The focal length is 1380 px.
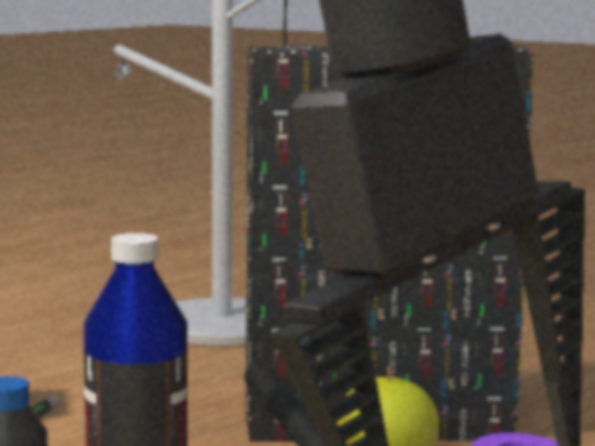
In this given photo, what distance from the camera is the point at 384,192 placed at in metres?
0.435

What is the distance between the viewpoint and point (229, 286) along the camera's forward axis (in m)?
1.356

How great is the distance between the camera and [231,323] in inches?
52.56

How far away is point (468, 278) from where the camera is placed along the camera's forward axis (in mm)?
1042
